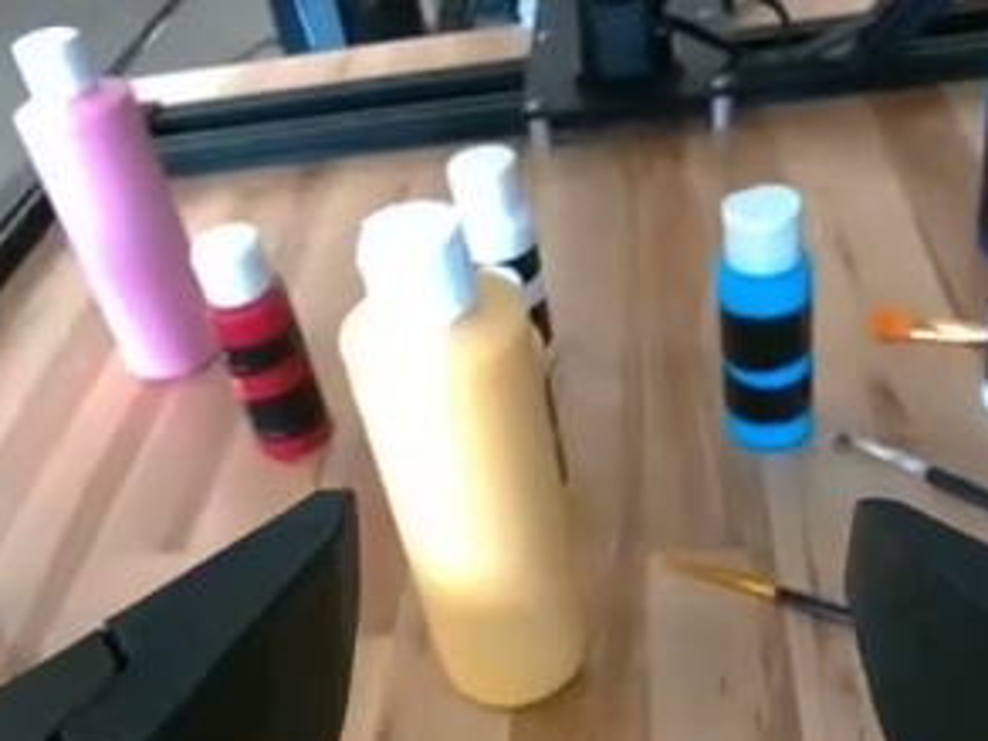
The span of the tall yellow bottle from edge to edge is 50 mm.
The camera is separated from the tall yellow bottle by 291 mm.
